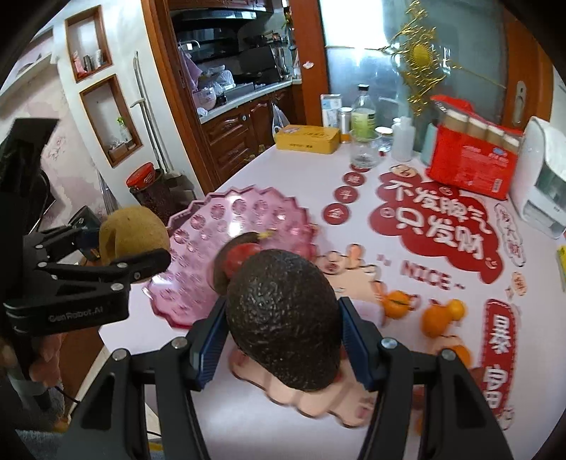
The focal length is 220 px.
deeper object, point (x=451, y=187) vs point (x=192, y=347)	point (x=451, y=187)
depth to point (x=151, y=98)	0.906 m
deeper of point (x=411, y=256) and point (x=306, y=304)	point (x=411, y=256)
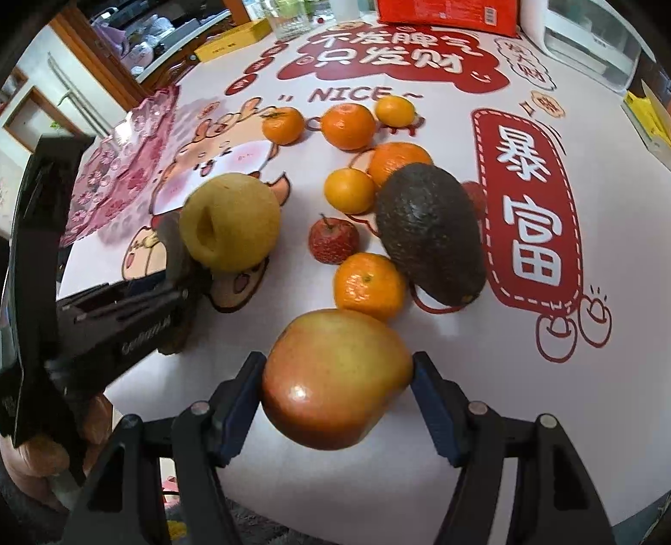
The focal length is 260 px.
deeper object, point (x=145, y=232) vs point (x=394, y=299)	point (x=145, y=232)
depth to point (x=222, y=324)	0.178 m
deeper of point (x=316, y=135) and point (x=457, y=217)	point (x=316, y=135)
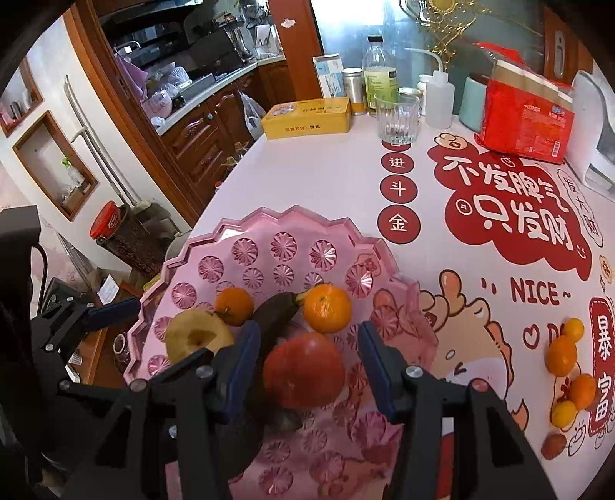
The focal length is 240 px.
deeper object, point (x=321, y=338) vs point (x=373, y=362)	point (x=321, y=338)
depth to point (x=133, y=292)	0.959 m
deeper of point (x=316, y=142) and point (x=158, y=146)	point (x=158, y=146)
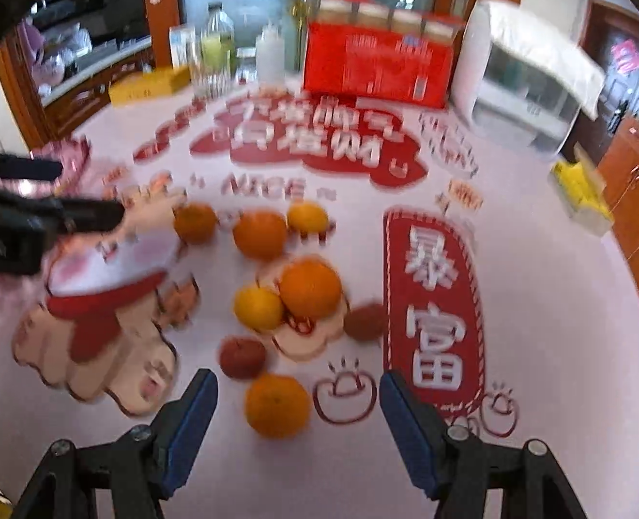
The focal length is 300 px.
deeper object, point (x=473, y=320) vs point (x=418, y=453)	point (x=473, y=320)
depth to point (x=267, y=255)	0.239 m
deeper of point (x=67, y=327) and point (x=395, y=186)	point (x=395, y=186)
